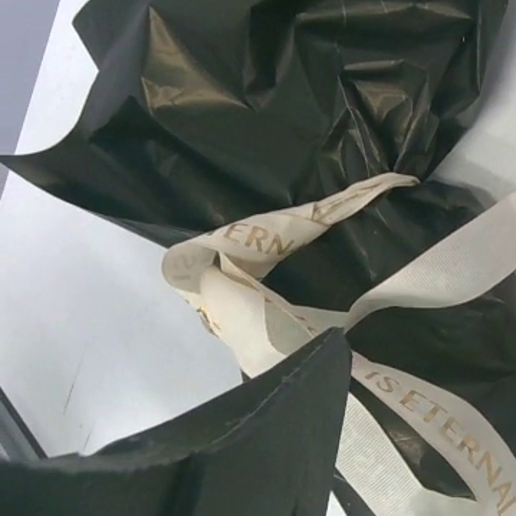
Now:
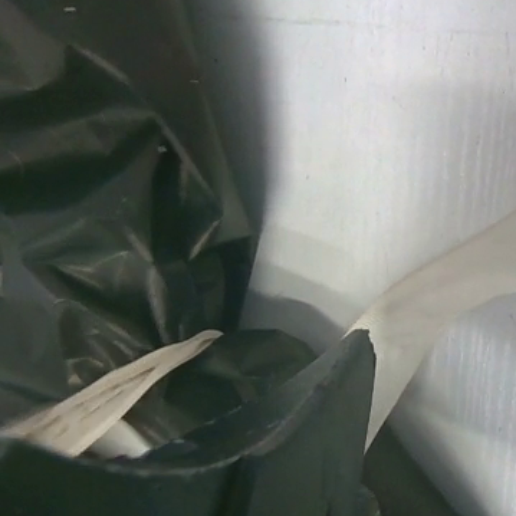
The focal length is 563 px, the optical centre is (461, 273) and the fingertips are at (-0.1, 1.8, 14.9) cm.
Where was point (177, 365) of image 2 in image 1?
[393, 186]
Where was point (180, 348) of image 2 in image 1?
[398, 177]
